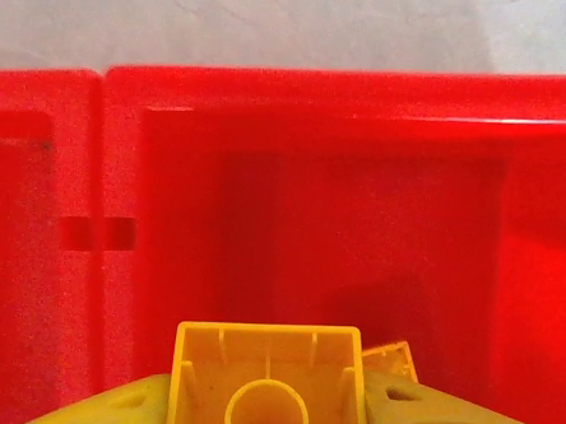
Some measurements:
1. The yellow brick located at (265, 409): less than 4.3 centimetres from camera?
No.
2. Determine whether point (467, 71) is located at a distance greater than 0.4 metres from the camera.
No.
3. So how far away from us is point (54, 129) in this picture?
10.3 centimetres from the camera.
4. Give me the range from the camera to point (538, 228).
Close to 14.6 centimetres.
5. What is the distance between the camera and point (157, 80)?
It's 10.0 centimetres away.
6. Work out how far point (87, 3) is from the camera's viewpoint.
About 18.0 centimetres.
